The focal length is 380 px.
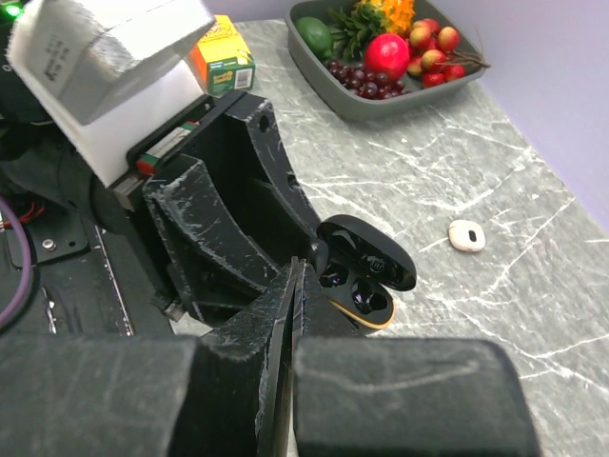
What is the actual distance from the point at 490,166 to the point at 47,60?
679 mm

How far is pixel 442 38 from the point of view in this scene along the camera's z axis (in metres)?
0.669

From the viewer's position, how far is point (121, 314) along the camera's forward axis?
1.276ft

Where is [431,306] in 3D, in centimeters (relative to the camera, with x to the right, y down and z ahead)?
(15.8, 10.5, 49.1)

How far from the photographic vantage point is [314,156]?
0.561m

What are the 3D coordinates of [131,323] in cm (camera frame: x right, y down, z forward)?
(-18.7, 10.1, 38.7)

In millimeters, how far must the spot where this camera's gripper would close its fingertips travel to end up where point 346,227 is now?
38

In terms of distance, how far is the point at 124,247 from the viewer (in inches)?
16.62

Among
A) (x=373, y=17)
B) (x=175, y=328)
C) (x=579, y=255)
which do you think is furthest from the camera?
(x=373, y=17)

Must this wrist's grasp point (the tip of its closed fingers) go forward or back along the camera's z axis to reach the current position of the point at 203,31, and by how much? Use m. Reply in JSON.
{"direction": "back", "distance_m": 0.034}

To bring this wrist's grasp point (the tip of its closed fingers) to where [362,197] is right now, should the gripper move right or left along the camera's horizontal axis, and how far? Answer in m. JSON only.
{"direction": "right", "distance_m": 0.079}

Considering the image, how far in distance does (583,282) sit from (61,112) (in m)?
0.699

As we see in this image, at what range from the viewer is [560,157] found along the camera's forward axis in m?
0.683

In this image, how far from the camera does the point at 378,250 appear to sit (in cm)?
17.2

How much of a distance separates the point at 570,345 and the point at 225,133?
22.65 inches

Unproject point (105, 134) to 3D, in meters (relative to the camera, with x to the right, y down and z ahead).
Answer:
(-0.072, -0.032, 0.129)

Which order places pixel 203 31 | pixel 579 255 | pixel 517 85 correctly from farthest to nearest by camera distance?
1. pixel 517 85
2. pixel 579 255
3. pixel 203 31

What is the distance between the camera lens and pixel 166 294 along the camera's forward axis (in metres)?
0.186

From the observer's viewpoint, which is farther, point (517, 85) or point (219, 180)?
point (517, 85)

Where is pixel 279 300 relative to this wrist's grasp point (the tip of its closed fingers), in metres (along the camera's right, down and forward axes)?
(-0.004, 0.002, -0.046)

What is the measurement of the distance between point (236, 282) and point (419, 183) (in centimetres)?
47.6

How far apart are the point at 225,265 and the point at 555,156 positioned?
741mm

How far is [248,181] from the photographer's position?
0.581 ft

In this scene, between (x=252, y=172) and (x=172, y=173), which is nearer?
(x=172, y=173)

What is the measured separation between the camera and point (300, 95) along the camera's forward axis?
615 millimetres

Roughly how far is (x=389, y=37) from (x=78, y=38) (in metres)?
0.623
